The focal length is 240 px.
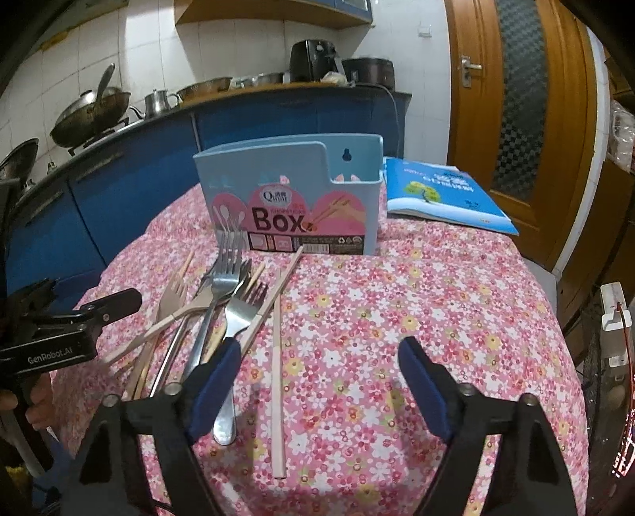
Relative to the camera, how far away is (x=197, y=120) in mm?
503

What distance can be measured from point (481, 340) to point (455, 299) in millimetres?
45

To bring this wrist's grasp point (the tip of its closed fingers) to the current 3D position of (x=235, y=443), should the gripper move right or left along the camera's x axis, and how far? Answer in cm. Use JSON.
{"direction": "left", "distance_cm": 5.0}

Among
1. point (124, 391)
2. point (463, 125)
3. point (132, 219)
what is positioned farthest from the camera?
point (463, 125)

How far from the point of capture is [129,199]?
466 millimetres

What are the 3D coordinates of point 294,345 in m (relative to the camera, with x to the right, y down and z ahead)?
(-0.016, 0.048, 0.164)

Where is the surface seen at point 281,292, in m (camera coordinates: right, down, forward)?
(-0.031, 0.014, 0.205)

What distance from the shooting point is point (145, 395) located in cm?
13.2

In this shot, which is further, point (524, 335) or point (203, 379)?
point (524, 335)

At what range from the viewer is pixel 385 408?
0.125m

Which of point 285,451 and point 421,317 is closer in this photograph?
point 285,451

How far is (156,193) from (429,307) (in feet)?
2.195

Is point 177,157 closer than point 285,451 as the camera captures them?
No

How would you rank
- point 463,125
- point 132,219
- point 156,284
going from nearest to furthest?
point 156,284 → point 132,219 → point 463,125

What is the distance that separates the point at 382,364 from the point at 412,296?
0.227 feet

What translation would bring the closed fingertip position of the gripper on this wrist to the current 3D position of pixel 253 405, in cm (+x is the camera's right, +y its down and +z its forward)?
(-4.1, 4.4, 0.3)

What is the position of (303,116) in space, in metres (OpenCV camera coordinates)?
(-0.055, -0.572, 0.735)

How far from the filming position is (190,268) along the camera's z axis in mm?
241

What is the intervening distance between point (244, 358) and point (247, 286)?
68mm

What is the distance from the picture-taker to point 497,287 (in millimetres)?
186

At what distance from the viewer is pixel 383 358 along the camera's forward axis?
15.2 cm

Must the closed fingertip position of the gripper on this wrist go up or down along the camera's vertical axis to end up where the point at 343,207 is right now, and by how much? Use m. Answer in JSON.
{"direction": "up", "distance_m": 0.098}

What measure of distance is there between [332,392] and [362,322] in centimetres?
5.8

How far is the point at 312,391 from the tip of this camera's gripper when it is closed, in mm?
36

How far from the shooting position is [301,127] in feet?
2.488

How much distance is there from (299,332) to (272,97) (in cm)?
76.6

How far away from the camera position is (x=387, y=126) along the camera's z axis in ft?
3.584
